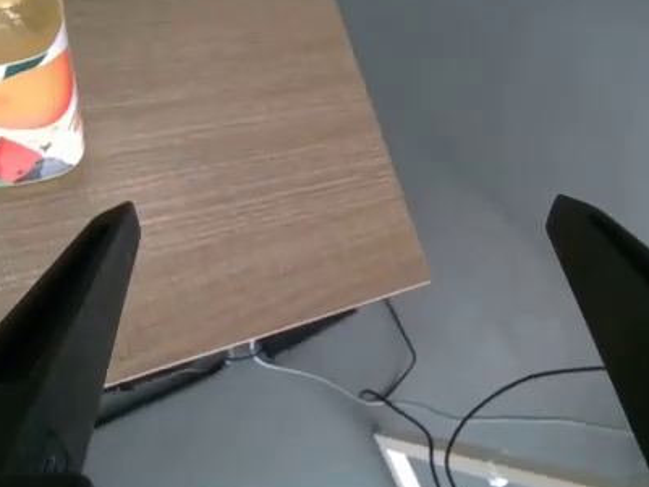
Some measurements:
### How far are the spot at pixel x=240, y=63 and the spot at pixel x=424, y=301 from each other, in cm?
92 cm

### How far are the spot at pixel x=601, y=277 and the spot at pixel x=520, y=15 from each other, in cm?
171 cm

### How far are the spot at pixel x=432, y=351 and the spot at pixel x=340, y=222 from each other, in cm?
88 cm

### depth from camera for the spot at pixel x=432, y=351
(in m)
1.15 m

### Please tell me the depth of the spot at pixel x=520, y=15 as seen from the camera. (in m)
1.58 m

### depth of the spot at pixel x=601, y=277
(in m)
0.10 m

